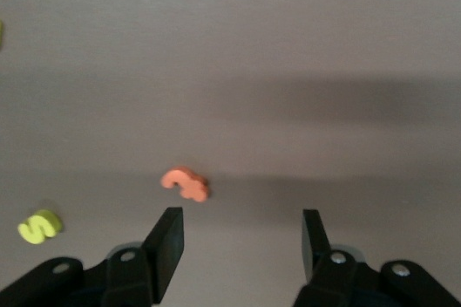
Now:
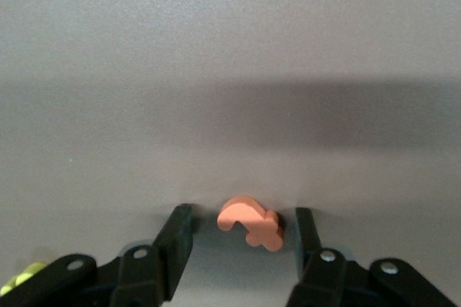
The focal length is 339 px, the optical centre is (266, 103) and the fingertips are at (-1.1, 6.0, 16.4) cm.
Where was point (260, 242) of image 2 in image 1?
[189, 195]
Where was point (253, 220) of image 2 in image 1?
[185, 181]
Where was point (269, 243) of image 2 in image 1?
[195, 196]
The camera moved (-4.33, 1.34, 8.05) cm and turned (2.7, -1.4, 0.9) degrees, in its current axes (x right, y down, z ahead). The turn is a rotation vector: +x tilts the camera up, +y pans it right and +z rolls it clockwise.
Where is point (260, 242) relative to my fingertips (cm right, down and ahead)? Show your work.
Match in image 1: (189, 195)
Lens distortion: small
Corrected for the turn = (189, 195) rotated by (-2.7, 1.4, -0.9) degrees = (198, 213)
Parallax in x = 198 - 260 = -62 px
Pixels from centre = 198 - 266 = -68 px
Depth = (focal length · move right - pixels from centre · move ahead) / parallax = (339 · (-4.33) - (-68) · 8.05) / (-62) = (-1467.87 - (-547.4)) / (-62) = -920.47 / (-62) = 14.8 cm
Right of the camera = (x - centre x) · depth / focal length = (260 - 266) · 14.8 / 339 = -0.3 cm
Down from the camera = (y - centre y) · depth / focal length = (242 - 103) · 14.8 / 339 = 6.1 cm
From the fingertips = (right, down, depth) - fingertips = (-0.3, 6.1, 14.8) - (-1.1, 6.0, 16.4) = (0.8, 0.1, -1.6) cm
Would the fingertips close on that exact spot? yes
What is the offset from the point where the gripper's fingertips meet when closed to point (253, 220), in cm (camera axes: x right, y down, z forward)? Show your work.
Match in image 1: (185, 181)
Lens distortion: small
Corrected for the turn = (185, 181) rotated by (-2.7, 1.4, -0.9) degrees = (194, 199)
Parallax in x = 194 - 253 = -59 px
Pixels from centre = 194 - 266 = -72 px
Depth = (focal length · move right - pixels from centre · move ahead) / parallax = (339 · (-4.33) - (-72) · 8.05) / (-59) = (-1467.87 - (-579.6)) / (-59) = -888.27 / (-59) = 15.1 cm
Right of the camera = (x - centre x) · depth / focal length = (253 - 266) · 15.1 / 339 = -0.6 cm
Down from the camera = (y - centre y) · depth / focal length = (220 - 103) · 15.1 / 339 = 5.2 cm
From the fingertips = (right, down, depth) - fingertips = (-0.6, 5.2, 15.1) - (-1.1, 6.0, 16.4) = (0.5, -0.8, -1.3) cm
Would the fingertips close on that exact spot? yes
